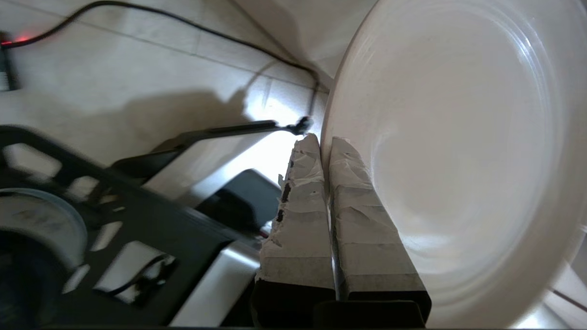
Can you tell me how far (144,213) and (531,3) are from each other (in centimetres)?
31.8

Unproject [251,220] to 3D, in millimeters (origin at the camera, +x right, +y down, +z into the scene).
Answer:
(-79, 104, 591)

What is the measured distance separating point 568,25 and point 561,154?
0.074 metres

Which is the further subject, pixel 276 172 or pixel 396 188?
pixel 276 172

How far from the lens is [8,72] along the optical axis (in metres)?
0.550

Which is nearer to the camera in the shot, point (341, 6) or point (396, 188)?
point (396, 188)

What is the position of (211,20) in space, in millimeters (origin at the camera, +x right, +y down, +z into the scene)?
(-174, -310, 676)

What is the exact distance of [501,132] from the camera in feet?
0.599

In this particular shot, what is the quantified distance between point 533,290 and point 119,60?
72.3 cm

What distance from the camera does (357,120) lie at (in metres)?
0.149

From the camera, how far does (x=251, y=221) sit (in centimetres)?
59.2

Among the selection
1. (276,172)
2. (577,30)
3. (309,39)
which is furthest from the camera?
(276,172)

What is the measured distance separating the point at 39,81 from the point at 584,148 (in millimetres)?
782

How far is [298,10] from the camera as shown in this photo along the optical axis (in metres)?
0.437

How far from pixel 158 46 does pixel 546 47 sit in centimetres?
66.1

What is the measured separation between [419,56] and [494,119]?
0.064 m

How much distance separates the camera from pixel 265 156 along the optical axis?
0.552 metres

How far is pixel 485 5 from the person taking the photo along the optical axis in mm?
159

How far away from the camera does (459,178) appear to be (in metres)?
0.178

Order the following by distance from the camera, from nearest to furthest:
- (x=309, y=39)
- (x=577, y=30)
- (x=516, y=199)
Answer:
(x=577, y=30), (x=516, y=199), (x=309, y=39)

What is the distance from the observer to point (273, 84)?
0.767m

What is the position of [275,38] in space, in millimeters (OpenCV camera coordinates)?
(-39, -273, 681)

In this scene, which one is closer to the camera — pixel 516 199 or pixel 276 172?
pixel 516 199
